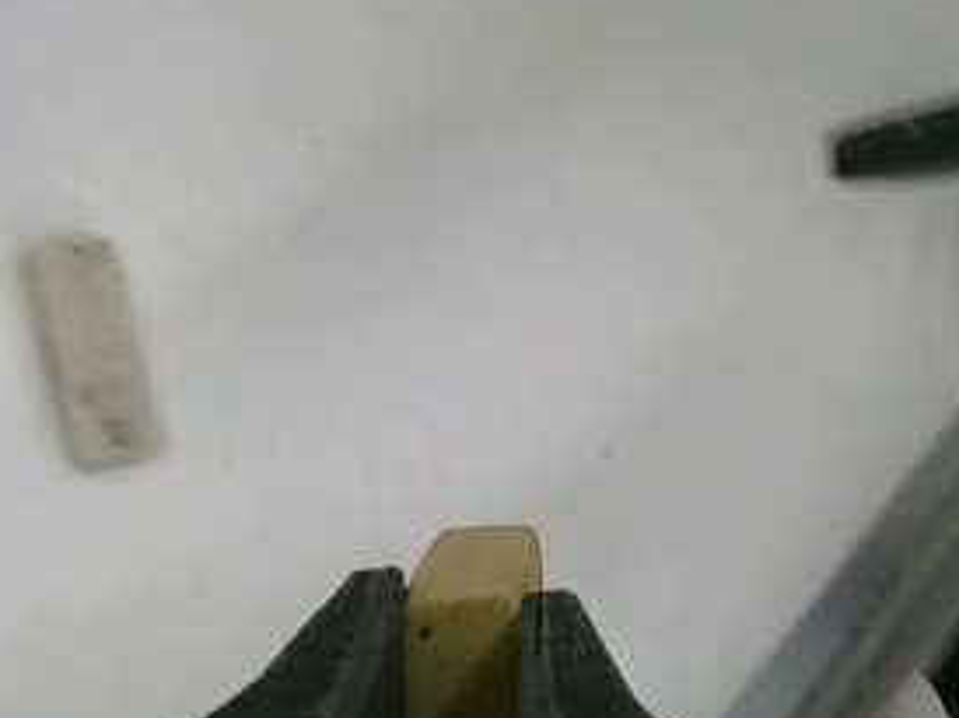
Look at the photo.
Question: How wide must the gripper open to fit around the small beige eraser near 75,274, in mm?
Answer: 23 mm

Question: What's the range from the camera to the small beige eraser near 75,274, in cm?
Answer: 32.3 cm

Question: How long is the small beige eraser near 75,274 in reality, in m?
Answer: 0.057 m

